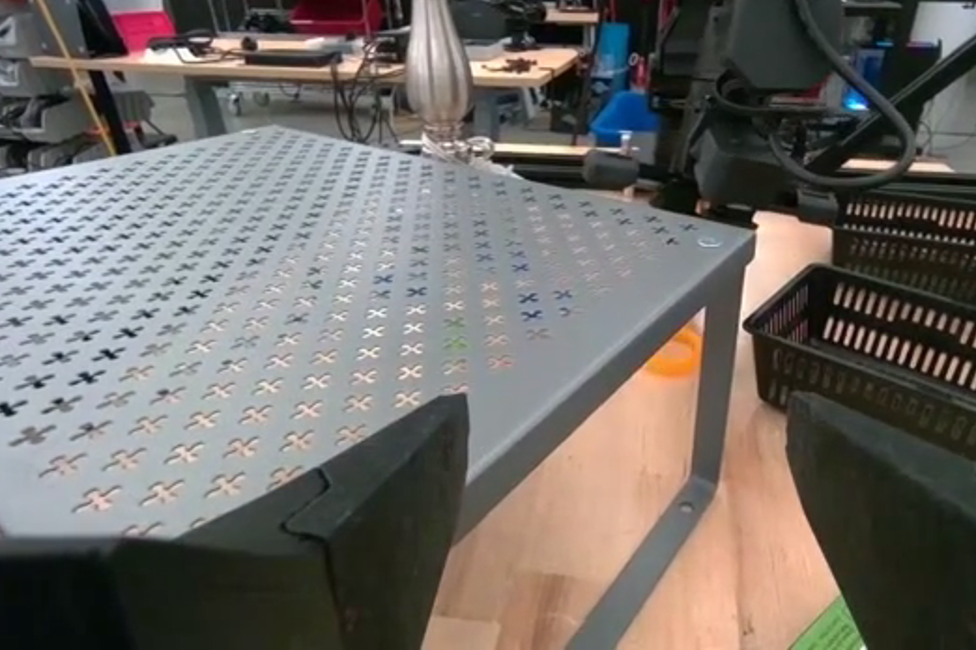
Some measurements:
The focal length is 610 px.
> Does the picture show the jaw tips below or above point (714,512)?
Above.
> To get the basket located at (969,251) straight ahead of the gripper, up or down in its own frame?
Down.
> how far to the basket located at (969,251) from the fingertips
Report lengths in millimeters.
442 mm.
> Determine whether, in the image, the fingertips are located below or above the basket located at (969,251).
Below.
